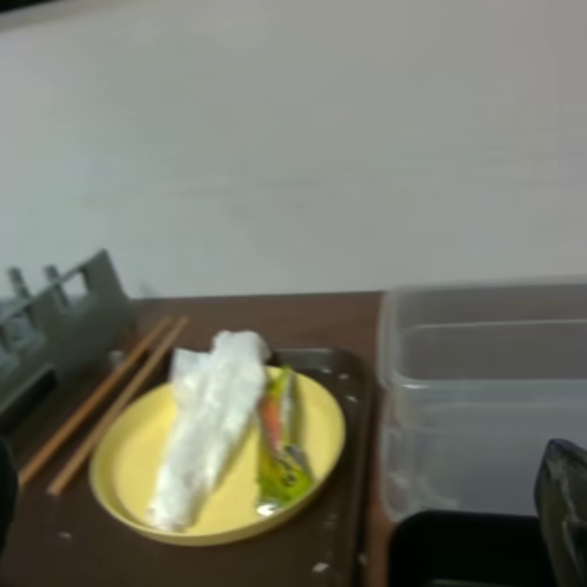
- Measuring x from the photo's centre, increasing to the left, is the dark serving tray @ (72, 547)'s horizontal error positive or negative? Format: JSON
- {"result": "positive"}
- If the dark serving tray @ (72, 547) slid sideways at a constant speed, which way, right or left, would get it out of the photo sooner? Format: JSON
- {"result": "left"}
